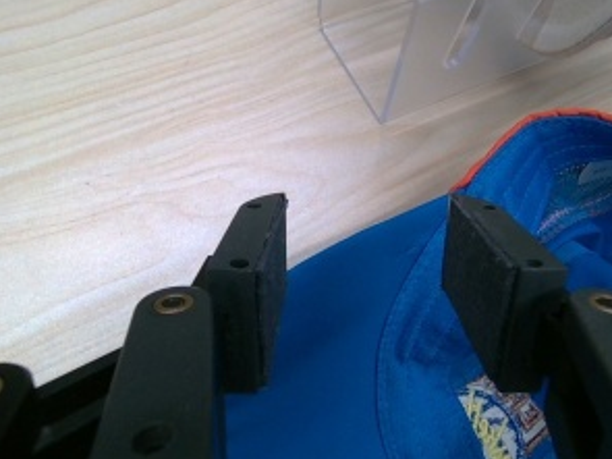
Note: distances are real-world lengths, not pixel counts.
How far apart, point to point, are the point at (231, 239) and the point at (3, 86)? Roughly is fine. around 17 cm
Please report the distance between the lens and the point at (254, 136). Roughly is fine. around 20 cm
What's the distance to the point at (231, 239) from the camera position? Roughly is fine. around 9 cm
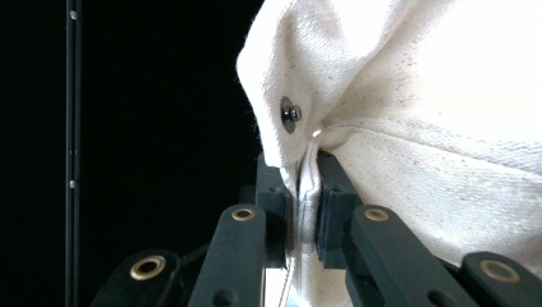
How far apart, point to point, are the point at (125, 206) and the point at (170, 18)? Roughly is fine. around 69 cm
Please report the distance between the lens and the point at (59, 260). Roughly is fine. around 93 cm
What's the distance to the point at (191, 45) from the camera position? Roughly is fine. around 102 cm
